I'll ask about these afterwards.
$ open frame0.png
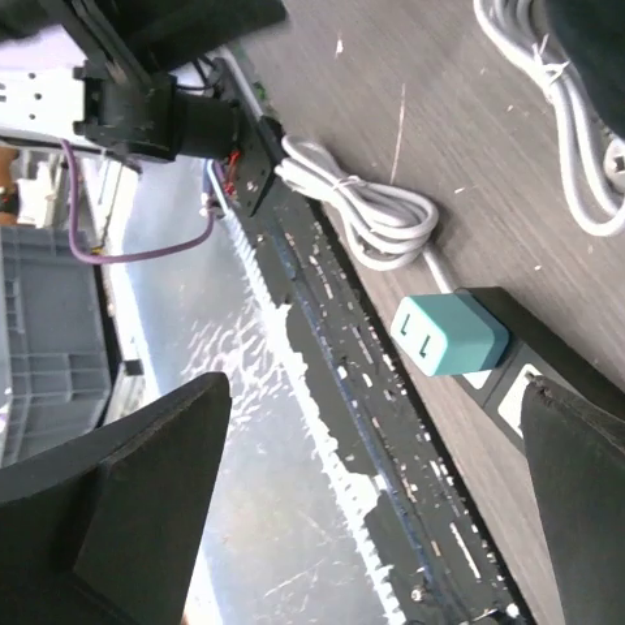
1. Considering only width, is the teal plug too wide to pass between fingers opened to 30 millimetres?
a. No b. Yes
b
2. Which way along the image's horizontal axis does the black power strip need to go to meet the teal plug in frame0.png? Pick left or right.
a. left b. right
a
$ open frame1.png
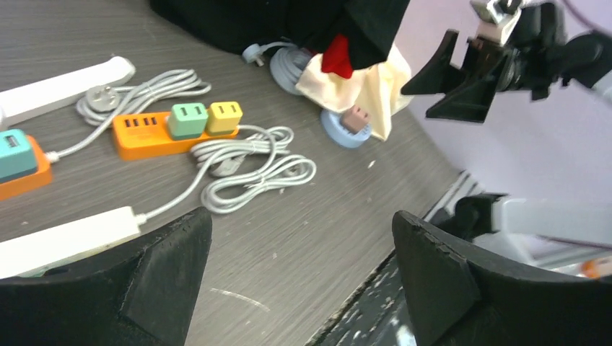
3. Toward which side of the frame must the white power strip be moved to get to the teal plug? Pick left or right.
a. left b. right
b
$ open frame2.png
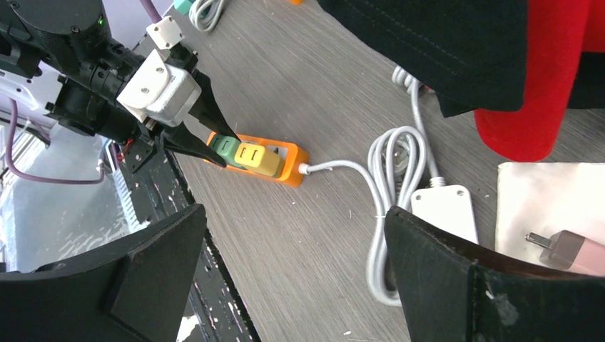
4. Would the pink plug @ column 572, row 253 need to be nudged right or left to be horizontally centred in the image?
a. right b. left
b
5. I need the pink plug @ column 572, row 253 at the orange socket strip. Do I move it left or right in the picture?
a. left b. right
a
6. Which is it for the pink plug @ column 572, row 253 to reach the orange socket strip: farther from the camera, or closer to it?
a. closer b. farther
b
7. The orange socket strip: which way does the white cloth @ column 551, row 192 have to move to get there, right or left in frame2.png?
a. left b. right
a
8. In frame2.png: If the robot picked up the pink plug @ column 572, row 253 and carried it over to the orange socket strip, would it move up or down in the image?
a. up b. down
a
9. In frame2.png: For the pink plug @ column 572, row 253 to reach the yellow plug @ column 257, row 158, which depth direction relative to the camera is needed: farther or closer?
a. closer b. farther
b
